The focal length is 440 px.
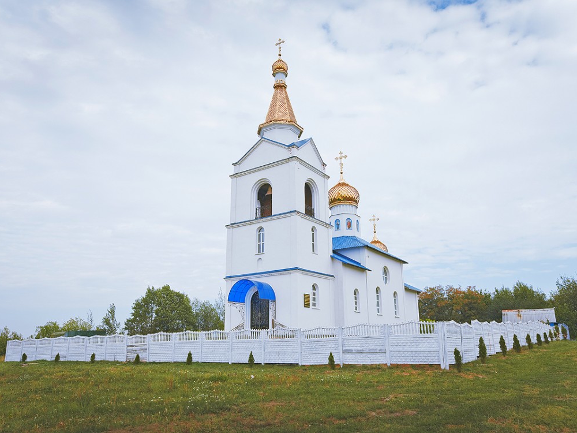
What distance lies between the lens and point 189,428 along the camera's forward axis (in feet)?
21.7

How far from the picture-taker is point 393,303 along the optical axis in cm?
3099

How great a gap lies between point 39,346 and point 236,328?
1262 centimetres

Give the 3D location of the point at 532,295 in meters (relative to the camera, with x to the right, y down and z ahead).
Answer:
(32.29, 10.44, 57.45)

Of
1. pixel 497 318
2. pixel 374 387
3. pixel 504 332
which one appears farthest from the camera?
pixel 497 318

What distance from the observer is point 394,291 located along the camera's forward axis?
31.4 metres

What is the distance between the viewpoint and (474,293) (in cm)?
5567

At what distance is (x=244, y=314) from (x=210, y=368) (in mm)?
6791

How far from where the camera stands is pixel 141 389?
10.1 metres

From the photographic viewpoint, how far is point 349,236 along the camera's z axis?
3184 cm

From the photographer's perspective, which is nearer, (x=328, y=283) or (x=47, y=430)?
(x=47, y=430)

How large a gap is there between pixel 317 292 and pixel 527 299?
44.2 meters

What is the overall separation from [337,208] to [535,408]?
91.0ft

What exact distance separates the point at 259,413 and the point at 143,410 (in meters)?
2.12

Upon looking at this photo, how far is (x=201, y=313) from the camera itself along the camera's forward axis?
175ft

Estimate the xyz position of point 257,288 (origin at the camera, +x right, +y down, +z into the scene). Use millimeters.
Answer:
(-1599, 3656, 22222)

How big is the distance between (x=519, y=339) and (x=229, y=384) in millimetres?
16749

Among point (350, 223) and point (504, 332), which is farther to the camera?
point (350, 223)

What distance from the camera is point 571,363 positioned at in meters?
14.1

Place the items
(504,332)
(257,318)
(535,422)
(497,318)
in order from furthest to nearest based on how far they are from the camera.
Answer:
(497,318) > (257,318) > (504,332) > (535,422)

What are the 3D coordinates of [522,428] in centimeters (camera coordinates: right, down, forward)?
(334, 303, 619)

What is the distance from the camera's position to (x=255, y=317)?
22.8 metres

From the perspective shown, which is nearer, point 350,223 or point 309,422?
point 309,422
